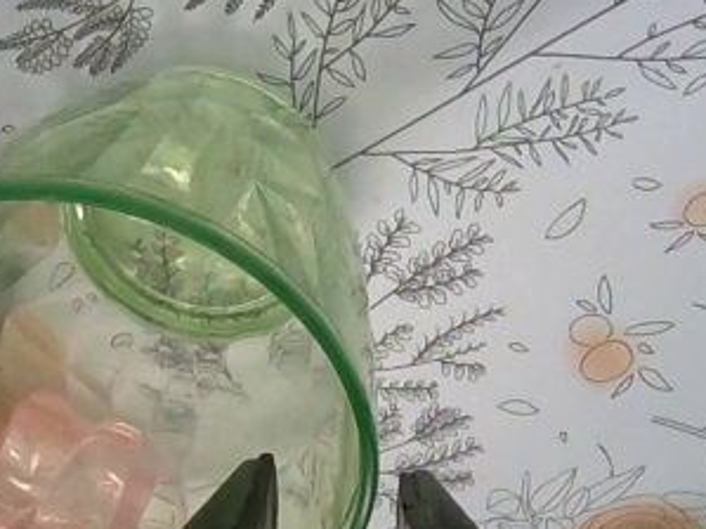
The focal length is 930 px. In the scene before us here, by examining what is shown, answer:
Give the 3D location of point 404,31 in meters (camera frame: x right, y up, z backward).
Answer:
(0.010, 0.046, -0.191)

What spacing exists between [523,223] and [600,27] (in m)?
0.044

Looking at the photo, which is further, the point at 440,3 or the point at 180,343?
the point at 180,343

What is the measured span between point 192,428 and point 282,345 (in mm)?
28

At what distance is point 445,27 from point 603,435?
110 mm

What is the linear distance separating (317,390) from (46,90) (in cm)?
8.8

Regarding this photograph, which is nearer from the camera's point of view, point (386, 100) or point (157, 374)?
point (386, 100)

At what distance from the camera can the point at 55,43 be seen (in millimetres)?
197

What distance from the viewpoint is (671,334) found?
219 millimetres

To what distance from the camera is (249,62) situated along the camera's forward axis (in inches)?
7.71

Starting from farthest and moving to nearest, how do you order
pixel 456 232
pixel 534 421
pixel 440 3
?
pixel 534 421, pixel 456 232, pixel 440 3

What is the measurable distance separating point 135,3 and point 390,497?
0.138 metres

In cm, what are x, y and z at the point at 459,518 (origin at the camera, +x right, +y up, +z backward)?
(1.3, -3.2, -11.4)

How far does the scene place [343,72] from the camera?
19.6 cm

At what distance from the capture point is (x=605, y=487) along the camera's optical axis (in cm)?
24.1

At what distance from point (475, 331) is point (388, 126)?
54 millimetres

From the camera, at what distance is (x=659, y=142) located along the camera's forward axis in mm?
198

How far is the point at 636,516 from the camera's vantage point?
24.5cm

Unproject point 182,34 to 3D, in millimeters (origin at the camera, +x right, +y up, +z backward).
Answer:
(-35, 46, -194)

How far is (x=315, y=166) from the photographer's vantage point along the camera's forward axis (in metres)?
0.199

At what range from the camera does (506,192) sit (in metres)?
0.205

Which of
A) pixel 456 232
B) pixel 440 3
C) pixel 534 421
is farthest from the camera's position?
pixel 534 421

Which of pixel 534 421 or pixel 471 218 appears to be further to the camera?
pixel 534 421
